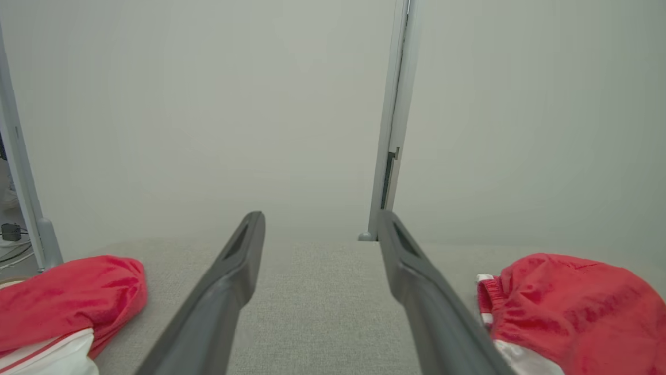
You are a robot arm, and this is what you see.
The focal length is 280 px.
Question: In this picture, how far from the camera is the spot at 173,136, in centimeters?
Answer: 73.5 centimeters

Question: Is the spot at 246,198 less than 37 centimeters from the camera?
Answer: No

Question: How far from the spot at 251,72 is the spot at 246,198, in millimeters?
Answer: 335 millimeters

